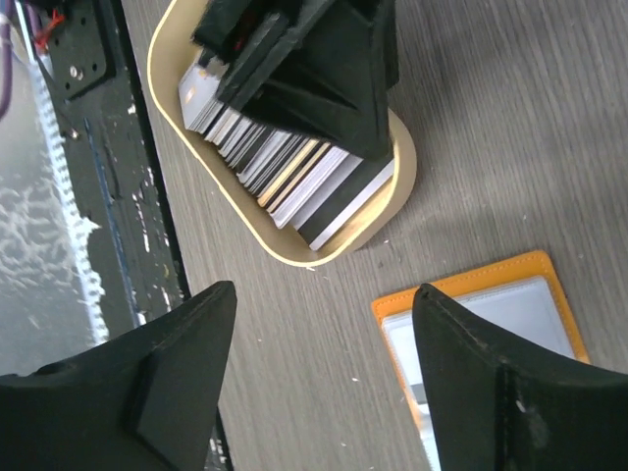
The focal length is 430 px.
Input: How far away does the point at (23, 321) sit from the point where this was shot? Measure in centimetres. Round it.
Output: 47 centimetres
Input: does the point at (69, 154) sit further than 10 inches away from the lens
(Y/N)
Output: Y
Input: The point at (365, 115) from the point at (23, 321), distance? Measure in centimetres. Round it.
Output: 46 centimetres
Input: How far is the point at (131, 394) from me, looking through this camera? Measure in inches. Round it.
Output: 3 inches
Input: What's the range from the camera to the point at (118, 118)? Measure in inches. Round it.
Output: 14 inches
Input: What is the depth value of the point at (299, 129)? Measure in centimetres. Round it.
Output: 19 centimetres
